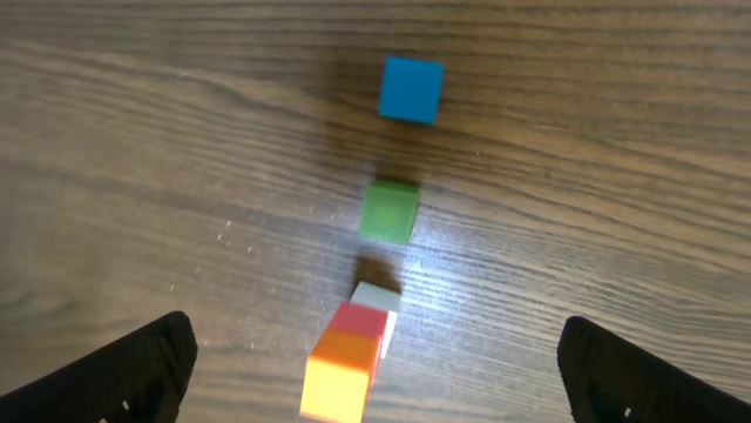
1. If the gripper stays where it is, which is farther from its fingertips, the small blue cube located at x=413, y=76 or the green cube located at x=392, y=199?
small blue cube
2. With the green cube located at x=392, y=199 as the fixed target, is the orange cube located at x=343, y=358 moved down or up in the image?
up
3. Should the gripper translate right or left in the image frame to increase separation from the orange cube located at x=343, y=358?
right
